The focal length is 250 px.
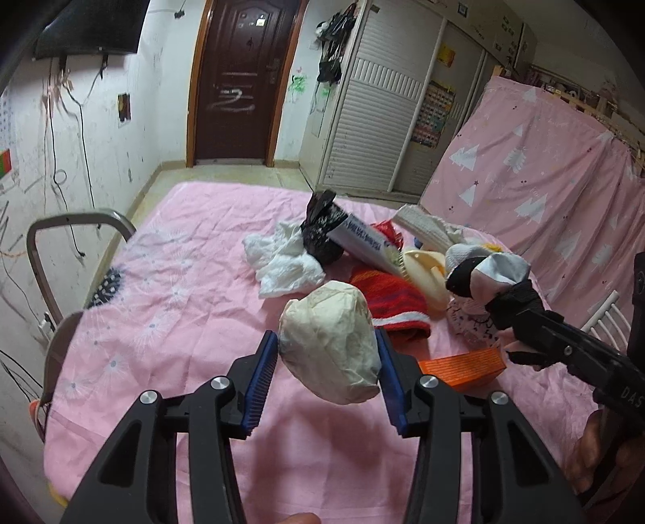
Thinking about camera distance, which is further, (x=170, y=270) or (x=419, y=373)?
(x=170, y=270)

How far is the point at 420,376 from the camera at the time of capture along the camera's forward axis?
0.08 metres

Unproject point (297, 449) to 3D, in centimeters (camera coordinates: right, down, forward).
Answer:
(-1.4, 9.3, 10.8)

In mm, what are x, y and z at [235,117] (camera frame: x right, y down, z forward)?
(-843, -1508, 1915)

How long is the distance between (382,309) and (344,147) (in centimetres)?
199.4

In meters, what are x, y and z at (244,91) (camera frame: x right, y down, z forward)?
(-0.741, -1.706, 1.753)

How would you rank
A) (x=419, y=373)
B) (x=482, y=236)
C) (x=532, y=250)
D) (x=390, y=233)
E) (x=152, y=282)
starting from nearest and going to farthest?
(x=419, y=373) < (x=152, y=282) < (x=390, y=233) < (x=482, y=236) < (x=532, y=250)

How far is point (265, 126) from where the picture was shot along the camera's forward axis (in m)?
2.07

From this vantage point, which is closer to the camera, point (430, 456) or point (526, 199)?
point (430, 456)

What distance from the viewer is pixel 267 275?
0.556ft

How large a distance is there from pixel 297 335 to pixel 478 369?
0.469ft

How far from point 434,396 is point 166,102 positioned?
8.559 feet

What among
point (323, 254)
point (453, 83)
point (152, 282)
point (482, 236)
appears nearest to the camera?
point (152, 282)

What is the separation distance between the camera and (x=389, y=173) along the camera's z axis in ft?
7.07

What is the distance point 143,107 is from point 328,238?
6.853ft

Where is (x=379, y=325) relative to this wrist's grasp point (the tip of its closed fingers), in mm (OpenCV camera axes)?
(38, 0, 33)

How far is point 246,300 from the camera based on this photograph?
0.18 metres

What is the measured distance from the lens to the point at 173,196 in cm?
25.9

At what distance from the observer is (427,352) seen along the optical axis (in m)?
0.18

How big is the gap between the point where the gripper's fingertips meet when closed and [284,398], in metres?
0.04

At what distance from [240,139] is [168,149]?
75.1 cm

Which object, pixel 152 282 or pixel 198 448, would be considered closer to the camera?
pixel 198 448

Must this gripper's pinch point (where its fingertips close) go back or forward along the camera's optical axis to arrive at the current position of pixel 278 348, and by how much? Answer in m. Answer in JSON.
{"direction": "back", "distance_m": 0.020}

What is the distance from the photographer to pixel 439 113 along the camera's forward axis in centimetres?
181.1

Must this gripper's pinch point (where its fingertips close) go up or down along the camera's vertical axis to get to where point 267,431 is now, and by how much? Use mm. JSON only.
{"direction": "down", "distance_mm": 50}

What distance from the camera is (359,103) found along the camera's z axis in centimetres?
158.4

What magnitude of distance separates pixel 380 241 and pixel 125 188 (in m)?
1.78
